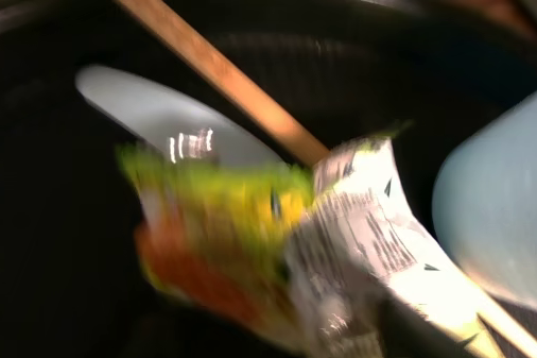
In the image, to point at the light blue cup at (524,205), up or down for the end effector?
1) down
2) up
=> 2
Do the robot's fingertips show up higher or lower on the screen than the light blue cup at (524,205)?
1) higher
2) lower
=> 2
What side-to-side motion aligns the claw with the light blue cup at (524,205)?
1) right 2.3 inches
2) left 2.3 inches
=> 1
